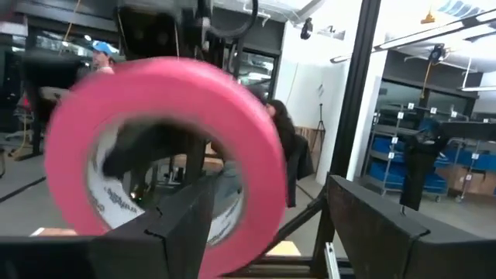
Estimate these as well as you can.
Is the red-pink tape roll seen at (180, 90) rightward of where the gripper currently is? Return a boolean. false
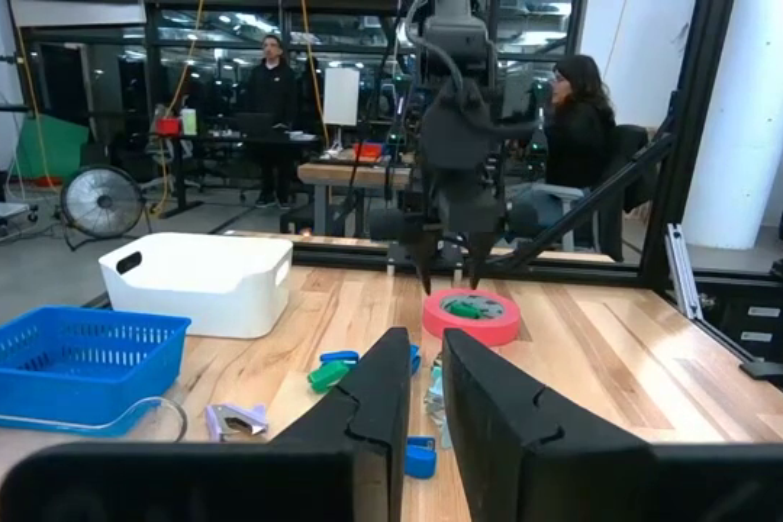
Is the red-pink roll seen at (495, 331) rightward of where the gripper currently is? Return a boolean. true
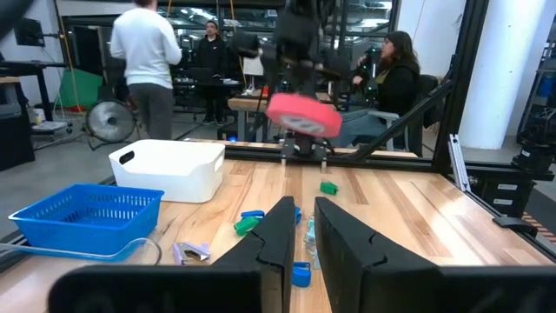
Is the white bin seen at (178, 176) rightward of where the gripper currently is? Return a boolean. false
